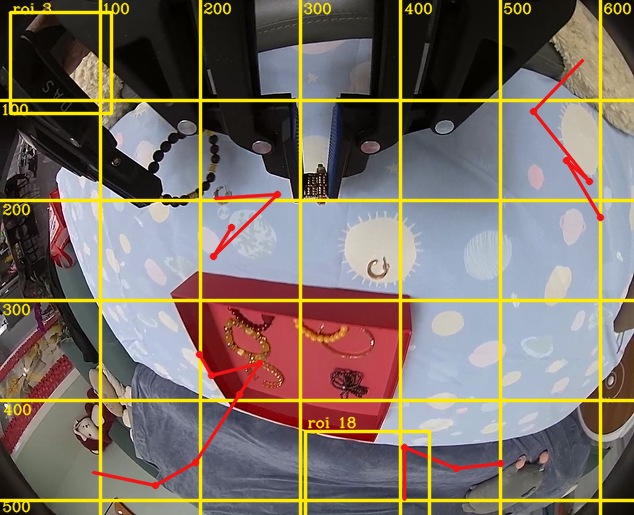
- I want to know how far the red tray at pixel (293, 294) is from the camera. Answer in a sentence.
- It's roughly 22.1 cm from the lens.
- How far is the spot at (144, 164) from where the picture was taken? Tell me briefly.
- Approximately 22.3 cm.
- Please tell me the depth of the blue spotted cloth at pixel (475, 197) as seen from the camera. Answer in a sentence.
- I'd estimate 15.5 cm.
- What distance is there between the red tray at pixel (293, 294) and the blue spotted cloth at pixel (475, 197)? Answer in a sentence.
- They're about 17.7 cm apart.
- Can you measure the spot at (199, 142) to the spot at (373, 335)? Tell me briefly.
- Around 26.0 cm.
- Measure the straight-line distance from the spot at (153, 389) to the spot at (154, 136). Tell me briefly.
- Around 123.0 cm.
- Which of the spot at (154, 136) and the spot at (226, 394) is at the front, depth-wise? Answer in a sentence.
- The spot at (154, 136) is closer.
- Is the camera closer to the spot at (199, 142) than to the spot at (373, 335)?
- Yes
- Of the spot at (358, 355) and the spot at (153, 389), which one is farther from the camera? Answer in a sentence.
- The spot at (153, 389) is deeper.
